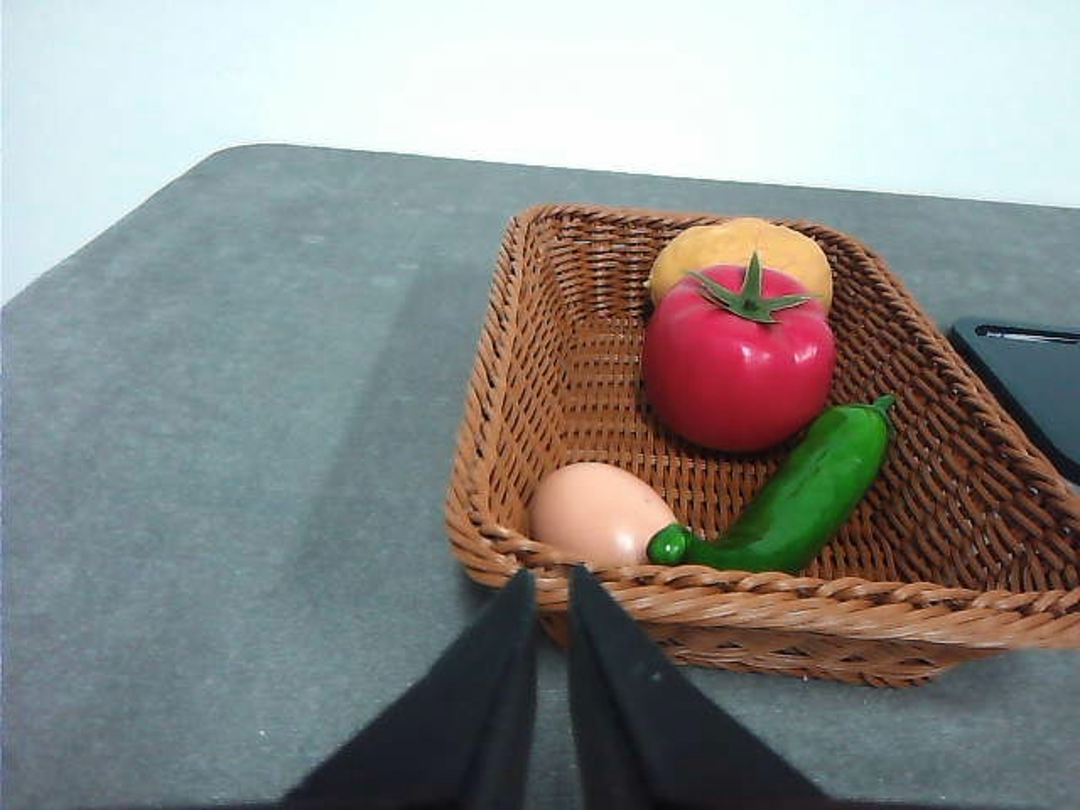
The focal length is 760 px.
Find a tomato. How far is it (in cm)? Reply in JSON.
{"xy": [739, 346], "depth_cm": 30.0}
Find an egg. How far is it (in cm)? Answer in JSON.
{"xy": [594, 510], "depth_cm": 24.5}
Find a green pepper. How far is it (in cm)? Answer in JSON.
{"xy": [800, 507], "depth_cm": 27.3}
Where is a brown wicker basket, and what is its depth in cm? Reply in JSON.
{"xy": [950, 569], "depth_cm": 26.7}
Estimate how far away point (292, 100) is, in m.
0.686
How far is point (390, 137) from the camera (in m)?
0.708
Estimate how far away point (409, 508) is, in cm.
30.7
